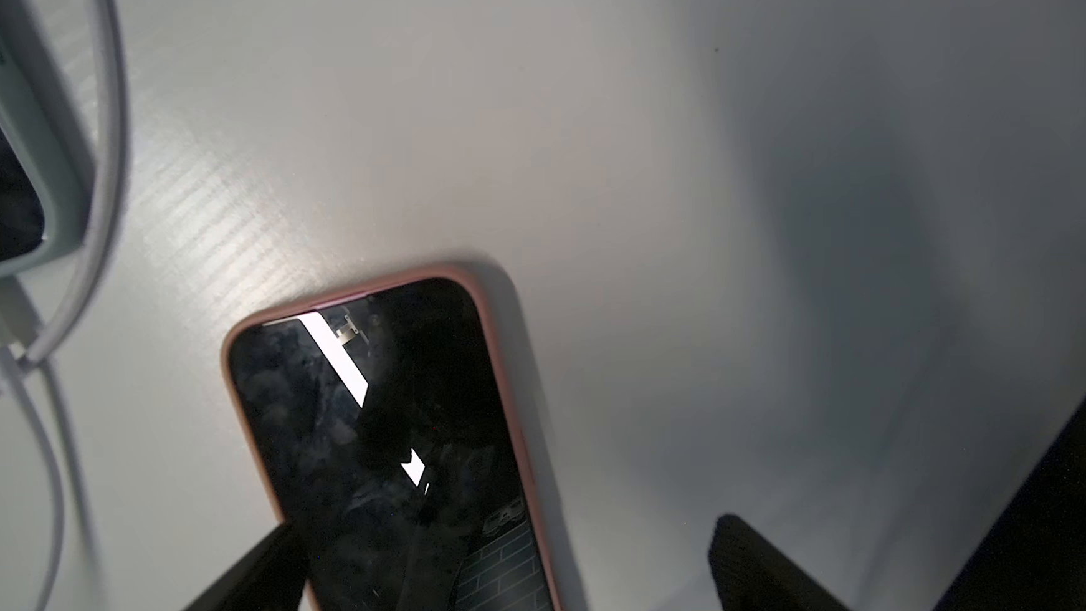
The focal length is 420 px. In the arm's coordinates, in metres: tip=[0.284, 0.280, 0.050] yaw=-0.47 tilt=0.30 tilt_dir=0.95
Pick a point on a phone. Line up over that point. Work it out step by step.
Phone: pixel (397, 477)
Spot straight below the gripper: (494, 463)
Error right in the picture: about -0.028 m
Error up in the picture: about -0.004 m
Picture right, in the arm's axes = (cos(yaw), sin(yaw)) = (cos(-0.47), sin(-0.47)) = (0.892, -0.453)
Picture up, in the arm's axes = (-sin(yaw), cos(yaw)) = (0.453, 0.892)
Move = error right * picture right + error up * picture up = -0.028 * (0.892, -0.453) + (-0.004) * (0.453, 0.892) = (-0.027, 0.009) m
Goal = tip + move = (0.284, 0.280) + (-0.027, 0.009) = (0.257, 0.289) m
Length of the move = sqrt((-0.027)^2 + 0.009^2) = 0.028 m
Already lined up (within 0.02 m)? 0.028 >= 0.02, so no
